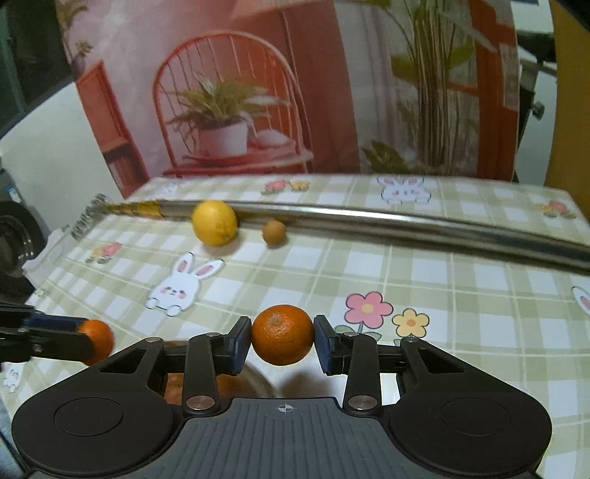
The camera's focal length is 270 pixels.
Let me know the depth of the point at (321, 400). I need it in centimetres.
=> Looks like 6.0 cm.
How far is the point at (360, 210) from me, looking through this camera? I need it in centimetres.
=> 28.4 cm, roughly.
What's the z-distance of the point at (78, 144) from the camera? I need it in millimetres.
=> 1005 mm or so.
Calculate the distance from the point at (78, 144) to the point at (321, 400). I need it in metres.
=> Around 1.517 m, point to point.
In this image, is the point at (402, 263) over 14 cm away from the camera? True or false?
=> True
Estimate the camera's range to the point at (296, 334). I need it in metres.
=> The camera is 0.124 m from the point at (296, 334).
